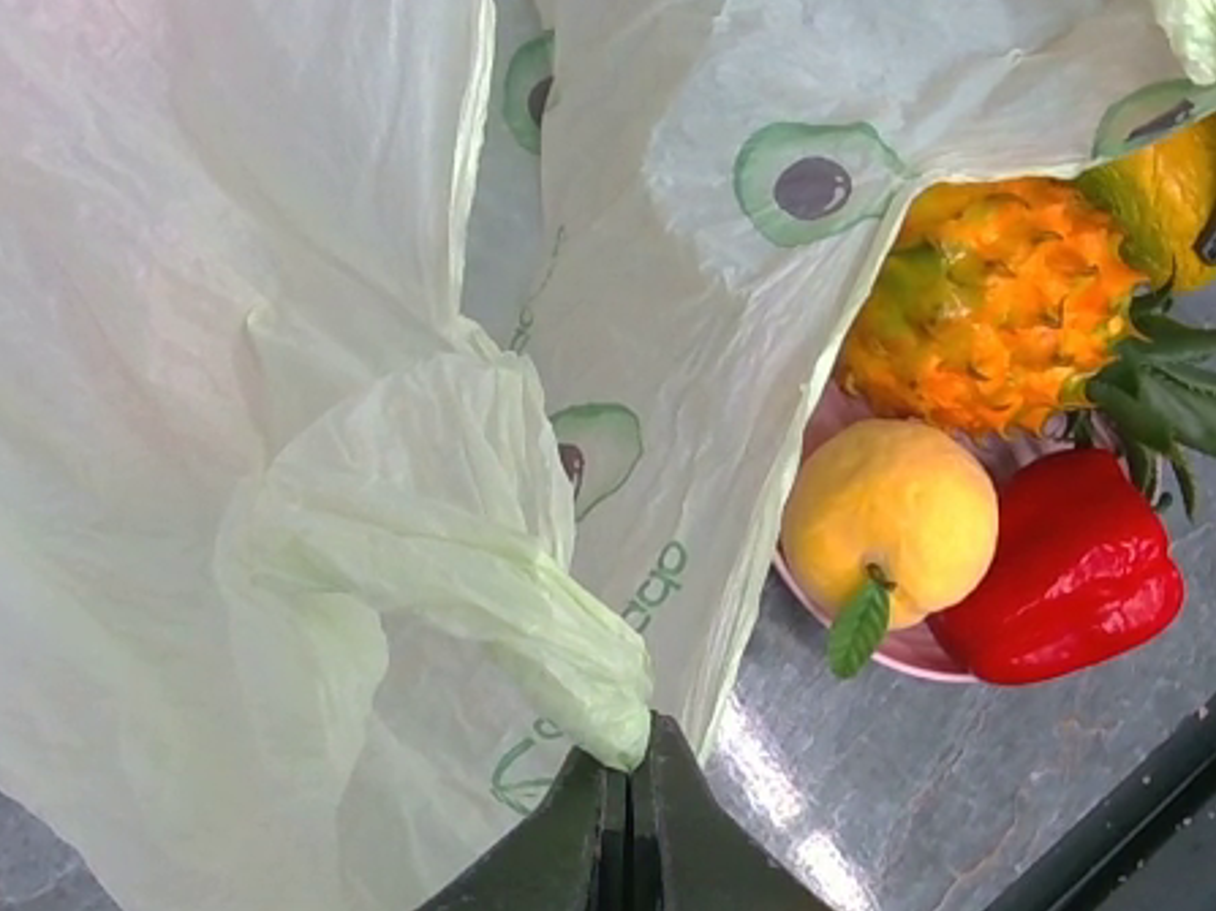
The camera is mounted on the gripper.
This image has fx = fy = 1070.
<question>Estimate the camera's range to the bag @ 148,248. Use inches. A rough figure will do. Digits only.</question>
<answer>8</answer>
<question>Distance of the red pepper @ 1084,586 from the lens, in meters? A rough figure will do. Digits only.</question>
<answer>0.39</answer>
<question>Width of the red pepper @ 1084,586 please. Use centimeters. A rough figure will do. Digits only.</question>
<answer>9</answer>
